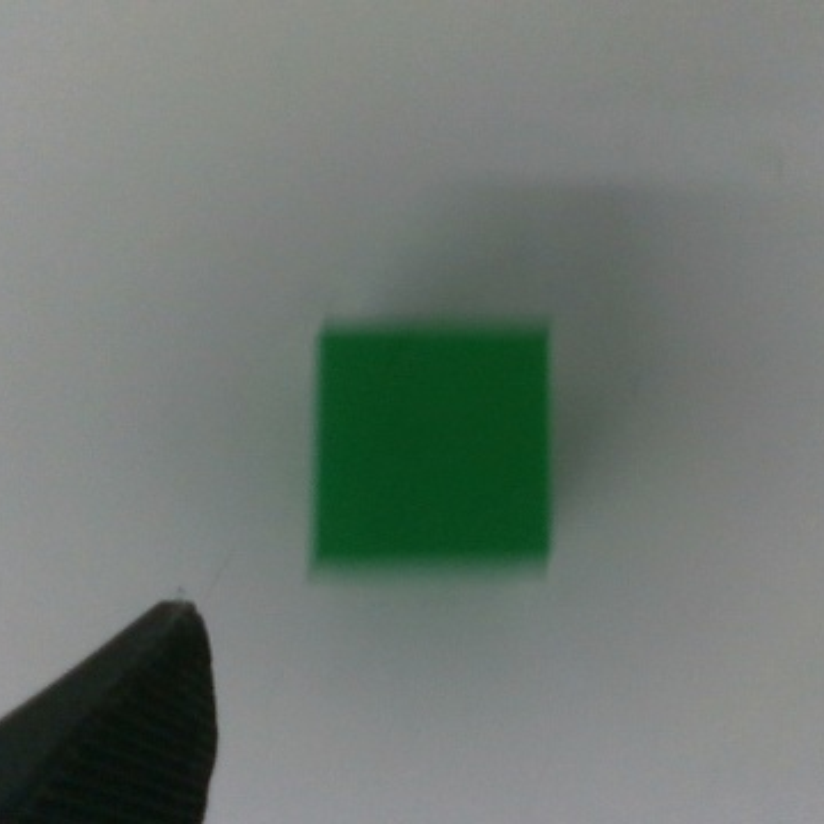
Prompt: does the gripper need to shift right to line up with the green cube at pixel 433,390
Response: no

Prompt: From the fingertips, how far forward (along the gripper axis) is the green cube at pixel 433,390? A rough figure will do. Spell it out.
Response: one hundred one millimetres

